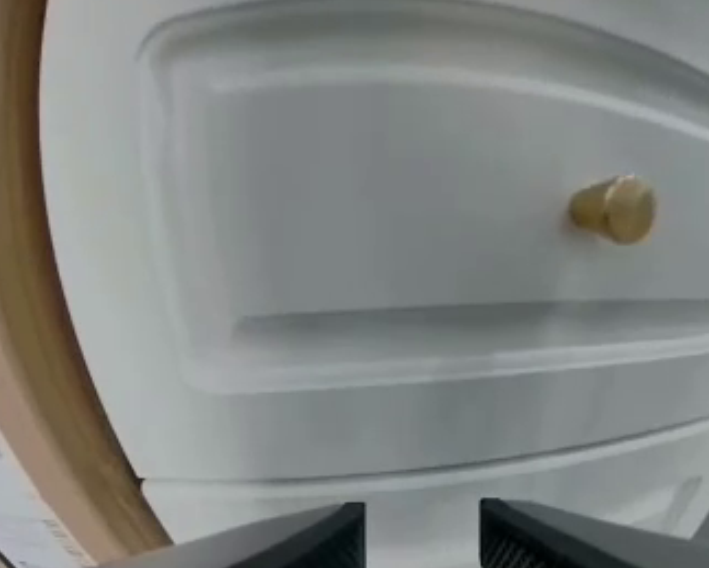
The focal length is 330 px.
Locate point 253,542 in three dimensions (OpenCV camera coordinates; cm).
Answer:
(-2.9, 6.4, 7.0)

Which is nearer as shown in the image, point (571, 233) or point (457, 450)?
point (571, 233)

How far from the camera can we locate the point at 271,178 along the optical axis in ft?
0.329

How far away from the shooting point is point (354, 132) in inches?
3.79

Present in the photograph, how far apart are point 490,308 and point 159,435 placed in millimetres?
139

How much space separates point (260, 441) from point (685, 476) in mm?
257

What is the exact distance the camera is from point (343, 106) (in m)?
0.095

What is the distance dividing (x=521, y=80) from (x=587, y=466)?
168 mm

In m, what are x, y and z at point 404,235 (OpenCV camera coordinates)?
(0.015, -0.015, 0.102)

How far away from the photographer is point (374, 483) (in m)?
0.124

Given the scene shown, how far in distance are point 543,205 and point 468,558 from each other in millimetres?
186

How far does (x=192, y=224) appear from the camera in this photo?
104 millimetres

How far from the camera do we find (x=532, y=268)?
0.102 m

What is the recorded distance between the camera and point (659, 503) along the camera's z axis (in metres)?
0.130

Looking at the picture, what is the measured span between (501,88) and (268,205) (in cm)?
7.8

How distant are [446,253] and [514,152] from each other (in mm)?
38

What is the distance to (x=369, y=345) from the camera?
111 millimetres

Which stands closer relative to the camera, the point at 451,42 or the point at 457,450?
the point at 451,42

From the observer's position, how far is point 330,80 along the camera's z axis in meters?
0.093

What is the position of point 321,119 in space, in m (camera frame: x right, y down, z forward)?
(-0.010, -0.048, 0.096)
